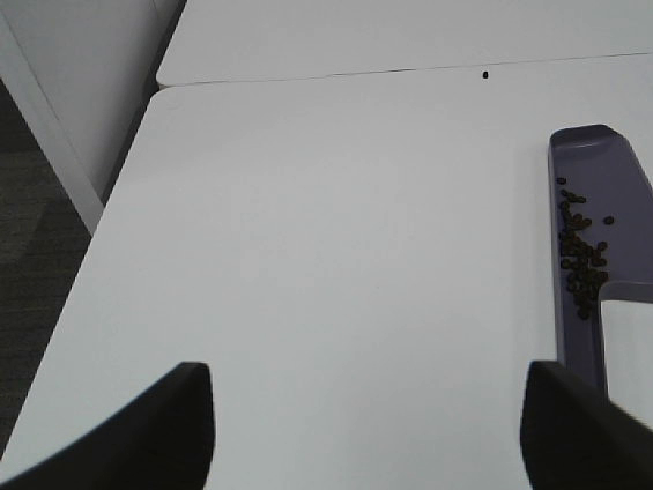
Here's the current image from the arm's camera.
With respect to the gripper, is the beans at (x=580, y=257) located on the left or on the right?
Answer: Right, no doubt.
